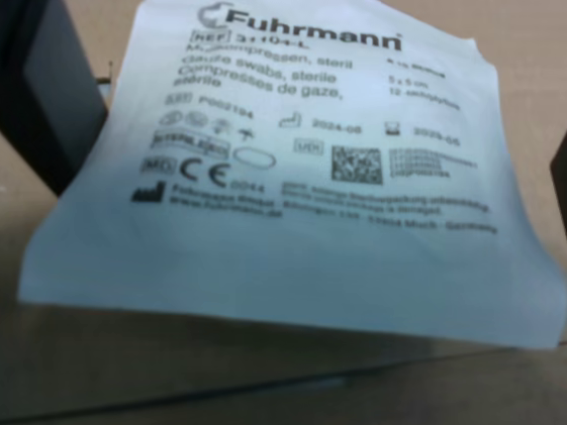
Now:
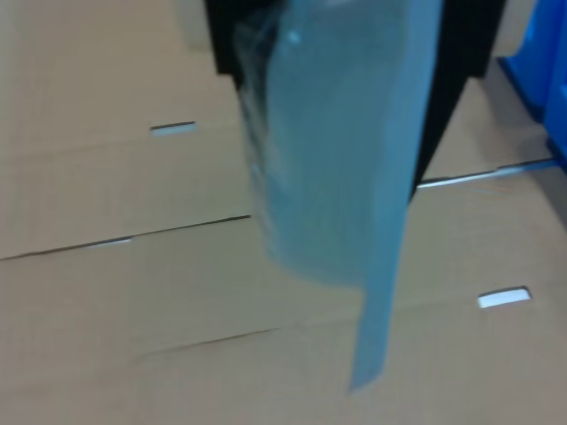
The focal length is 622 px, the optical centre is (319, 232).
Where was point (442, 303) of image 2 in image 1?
out of view
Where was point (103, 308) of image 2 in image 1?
out of view
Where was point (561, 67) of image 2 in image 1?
out of view
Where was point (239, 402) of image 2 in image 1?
out of view
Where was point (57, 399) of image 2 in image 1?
out of view
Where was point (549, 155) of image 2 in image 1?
out of view
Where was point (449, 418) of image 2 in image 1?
out of view
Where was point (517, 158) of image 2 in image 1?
out of view
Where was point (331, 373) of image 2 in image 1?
out of view
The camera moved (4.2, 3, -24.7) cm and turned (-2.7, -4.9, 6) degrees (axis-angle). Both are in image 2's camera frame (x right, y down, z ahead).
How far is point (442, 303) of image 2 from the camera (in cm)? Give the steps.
Match in image 1: out of view, so can't triangulate
Estimated depth ~ 32.1 cm
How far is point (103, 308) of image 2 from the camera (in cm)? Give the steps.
Match in image 1: out of view, so can't triangulate
Estimated depth ~ 31.6 cm
